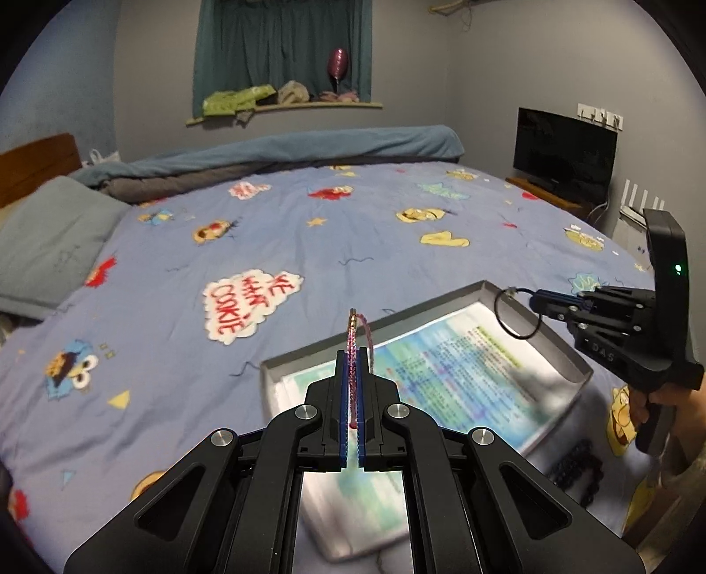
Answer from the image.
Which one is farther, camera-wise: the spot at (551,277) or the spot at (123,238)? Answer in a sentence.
As for the spot at (551,277) and the spot at (123,238), the farther away is the spot at (123,238).
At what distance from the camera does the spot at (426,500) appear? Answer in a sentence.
The distance from the camera to the spot at (426,500) is 4.2cm.
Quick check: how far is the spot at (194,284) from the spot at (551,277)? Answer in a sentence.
The spot at (551,277) lies at a distance from the spot at (194,284) of about 61.6cm.
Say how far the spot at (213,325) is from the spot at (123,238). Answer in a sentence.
Going straight from the spot at (213,325) to the spot at (123,238) covers 52.8cm.
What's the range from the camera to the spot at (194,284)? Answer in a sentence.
The spot at (194,284) appears at a camera distance of 39.5cm.
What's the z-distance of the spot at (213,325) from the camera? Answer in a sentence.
The distance from the camera to the spot at (213,325) is 32.1cm.
